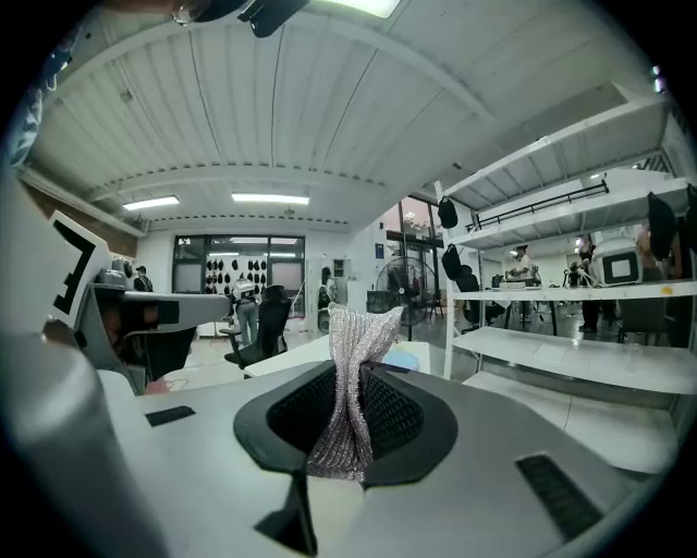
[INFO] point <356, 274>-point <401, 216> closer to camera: point <356, 274>
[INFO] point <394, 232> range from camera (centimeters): 502
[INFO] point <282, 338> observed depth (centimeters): 155
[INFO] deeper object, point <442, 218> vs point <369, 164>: point <369, 164>
